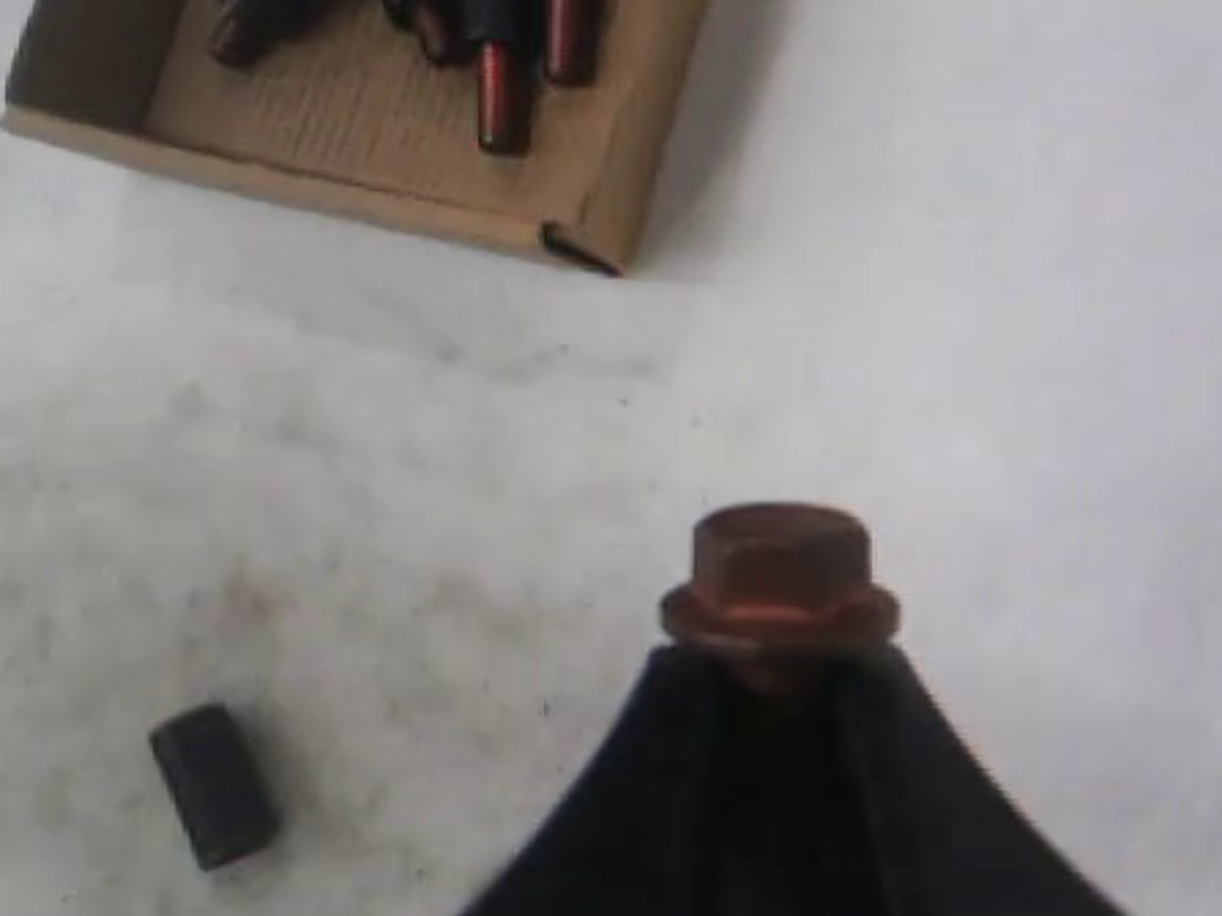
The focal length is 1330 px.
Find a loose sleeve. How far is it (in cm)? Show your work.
Position in the image: (217, 786)
Opposite edges: (188, 715), (244, 857)
Span in pixels = √((244 − 188)² + (857 − 715)²) = 153 px
Physical span ≈ 3.5 cm
Depth = focal length × physical span / span in pixels = 1330 × 3.5 / 153 = 30.4 cm
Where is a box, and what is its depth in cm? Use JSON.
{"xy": [315, 187], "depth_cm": 29.7}
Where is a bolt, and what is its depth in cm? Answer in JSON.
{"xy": [777, 575], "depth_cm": 10.5}
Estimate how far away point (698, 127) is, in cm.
31.9
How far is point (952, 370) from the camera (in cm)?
29.0
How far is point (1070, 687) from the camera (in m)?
0.271
